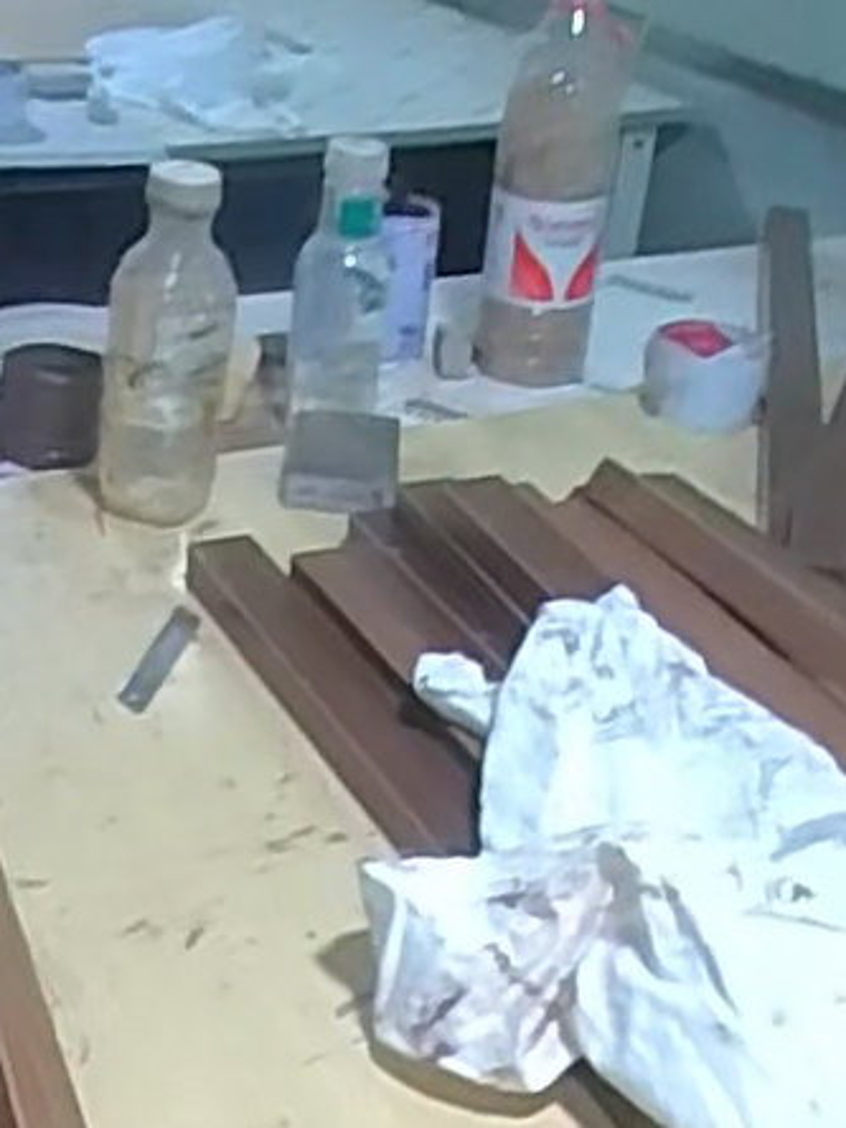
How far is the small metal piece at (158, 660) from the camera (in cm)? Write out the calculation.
Edge pixels: (193, 610), (126, 708)
Actual size ≈ 6.2 cm
Size in the image = √((193 - 126)² + (708 - 610)²) = 119 px
Focal length ≈ 1620 px
Distance = focal length × actual size / size in the image = 1620 × 6.2 / 119 = 84.4 cm
